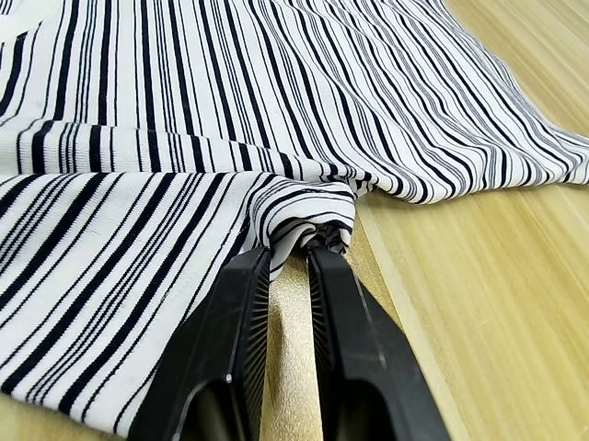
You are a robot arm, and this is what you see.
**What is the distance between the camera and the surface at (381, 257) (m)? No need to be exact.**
0.13 meters

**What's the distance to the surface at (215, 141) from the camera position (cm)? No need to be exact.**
12 centimeters

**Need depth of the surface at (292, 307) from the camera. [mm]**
106 millimeters

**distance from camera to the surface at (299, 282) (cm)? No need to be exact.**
11 centimeters

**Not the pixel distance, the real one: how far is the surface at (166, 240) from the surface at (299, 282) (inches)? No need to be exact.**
2 inches

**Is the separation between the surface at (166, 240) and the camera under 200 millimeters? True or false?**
true

